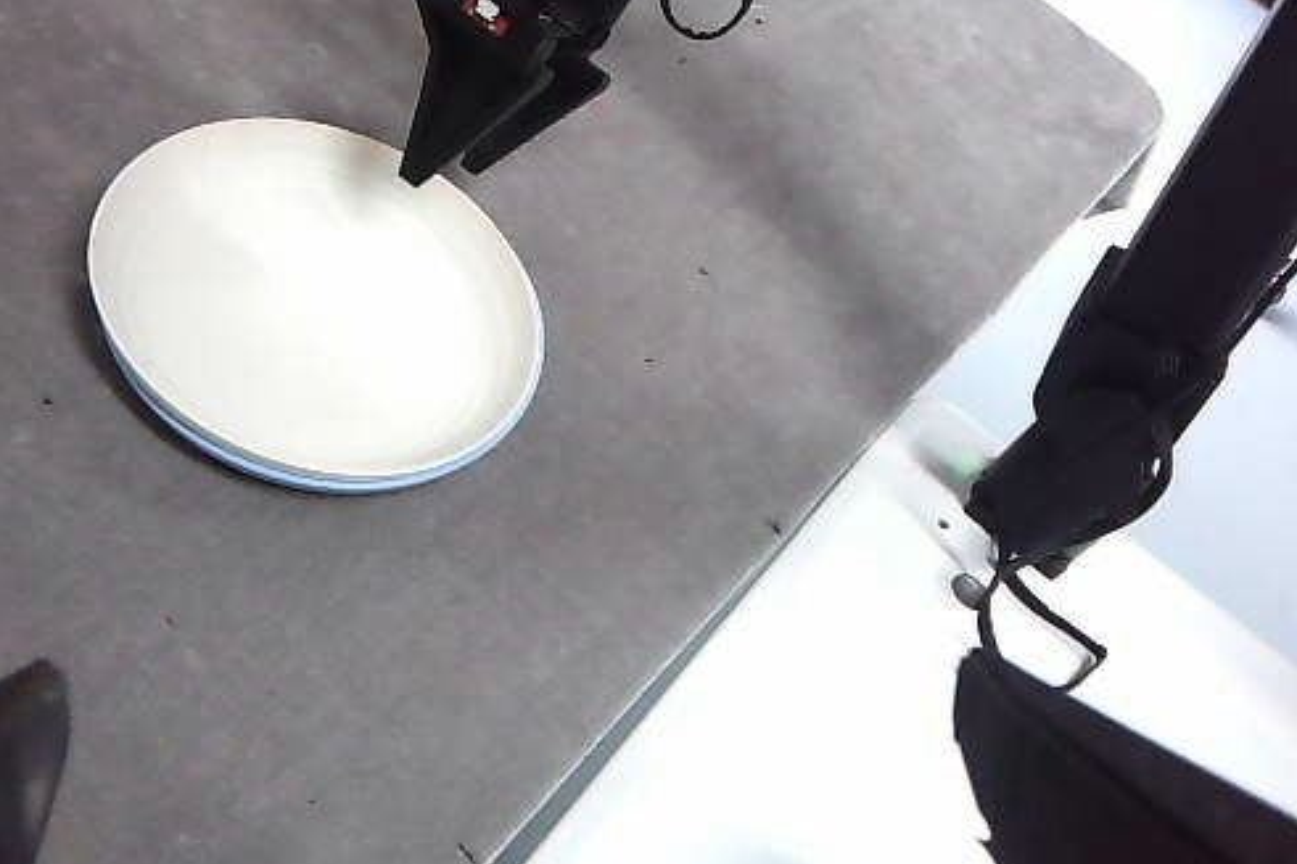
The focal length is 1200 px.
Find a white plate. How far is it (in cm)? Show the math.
Position in the image: (328, 321)
Edges: (96, 214), (530, 400)
Span in the image = √((530 − 96)² + (400 − 214)²) = 472 px
Physical span ≈ 20.6 cm
Depth = focal length × physical span ÷ span in the image = 1200 × 20.6 ÷ 472 = 52.4 cm
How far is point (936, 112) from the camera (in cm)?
83.2
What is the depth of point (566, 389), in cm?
58.7
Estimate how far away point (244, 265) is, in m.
0.557
